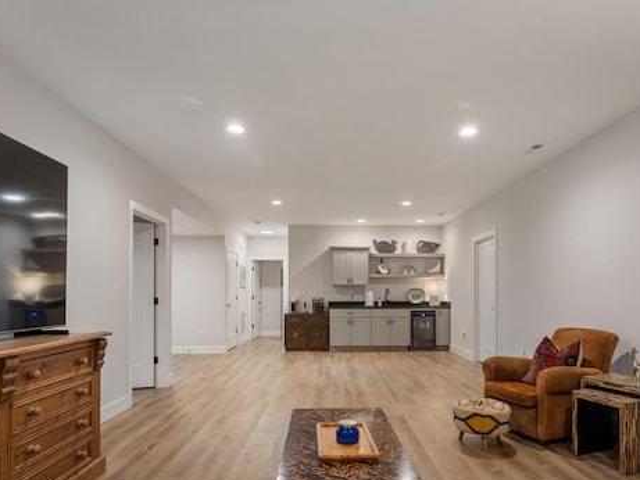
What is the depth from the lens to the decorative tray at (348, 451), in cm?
199.4
